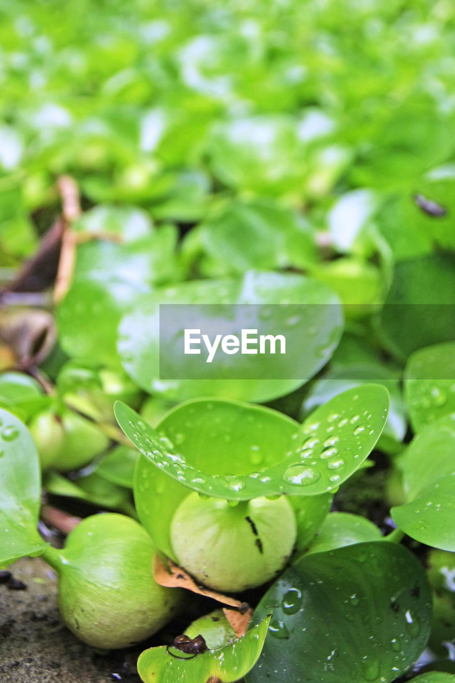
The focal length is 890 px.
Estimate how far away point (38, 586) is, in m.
0.217
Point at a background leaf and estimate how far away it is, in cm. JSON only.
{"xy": [232, 293], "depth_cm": 25.3}
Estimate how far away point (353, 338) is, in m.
0.276
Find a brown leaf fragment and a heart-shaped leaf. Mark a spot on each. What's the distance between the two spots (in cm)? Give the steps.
Brown leaf fragment: at (189, 582), depth ≈ 19.4 cm
Heart-shaped leaf: at (260, 444), depth ≈ 20.6 cm
Difference across the image ≈ 3.3 cm
Depth difference = 20.6 - 19.4 = 1.2 cm
Total distance = √(difference across the image² + depth difference²) = √(3.3² + 1.2²) = 3.5 cm
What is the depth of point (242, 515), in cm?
19.2
